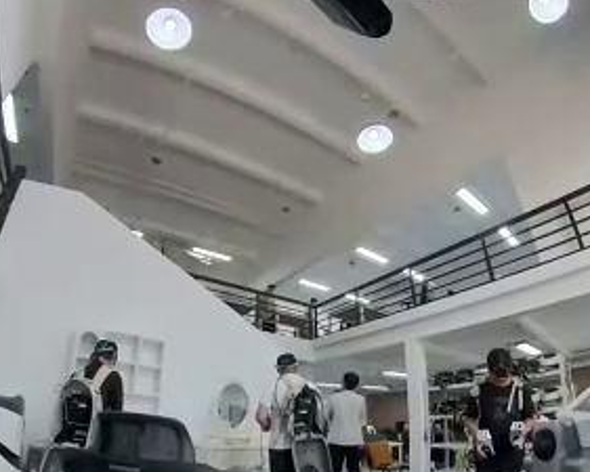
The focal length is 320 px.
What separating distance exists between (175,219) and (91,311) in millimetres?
5065

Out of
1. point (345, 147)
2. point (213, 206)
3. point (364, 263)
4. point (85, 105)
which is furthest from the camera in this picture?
point (364, 263)

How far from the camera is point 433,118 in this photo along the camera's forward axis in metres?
5.823

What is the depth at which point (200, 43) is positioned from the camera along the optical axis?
4.566 m

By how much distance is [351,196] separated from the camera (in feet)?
23.360

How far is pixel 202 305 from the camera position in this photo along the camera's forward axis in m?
3.676

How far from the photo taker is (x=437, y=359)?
5896mm

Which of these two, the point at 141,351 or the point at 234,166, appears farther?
the point at 234,166

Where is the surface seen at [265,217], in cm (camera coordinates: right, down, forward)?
(-69.9, -46.9, 781.0)

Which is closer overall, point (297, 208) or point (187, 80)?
point (187, 80)

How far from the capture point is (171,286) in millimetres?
3508

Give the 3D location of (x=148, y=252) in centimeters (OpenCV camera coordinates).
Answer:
(-172.9, 14.3, 353.7)

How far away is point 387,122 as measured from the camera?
5950mm

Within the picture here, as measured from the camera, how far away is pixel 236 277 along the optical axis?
9.532 metres

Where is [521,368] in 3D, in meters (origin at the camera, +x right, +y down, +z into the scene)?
(2.817, 1.407, 3.309)

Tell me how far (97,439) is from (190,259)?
8223mm

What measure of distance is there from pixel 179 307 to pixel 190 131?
3722 millimetres

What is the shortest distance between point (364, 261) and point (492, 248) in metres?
4.042

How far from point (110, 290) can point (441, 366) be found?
20.855 ft

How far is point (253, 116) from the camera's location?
18.733 ft

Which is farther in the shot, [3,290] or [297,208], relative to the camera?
[297,208]

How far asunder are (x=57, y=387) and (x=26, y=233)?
1.720 m

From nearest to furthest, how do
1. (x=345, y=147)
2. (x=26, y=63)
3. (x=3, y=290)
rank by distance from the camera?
(x=3, y=290)
(x=26, y=63)
(x=345, y=147)
